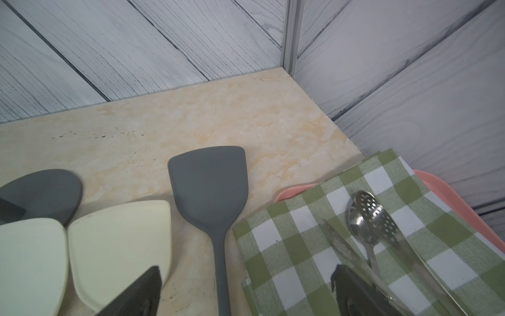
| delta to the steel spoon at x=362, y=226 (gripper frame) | 11.4 centimeters right, 4.2 centimeters down, 7.5 centimeters forward |
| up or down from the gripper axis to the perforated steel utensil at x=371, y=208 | Down |
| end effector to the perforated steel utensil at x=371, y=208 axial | 8.6 centimeters |
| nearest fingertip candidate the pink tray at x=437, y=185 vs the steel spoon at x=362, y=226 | The steel spoon |
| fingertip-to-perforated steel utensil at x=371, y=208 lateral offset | 12.7 centimeters right |
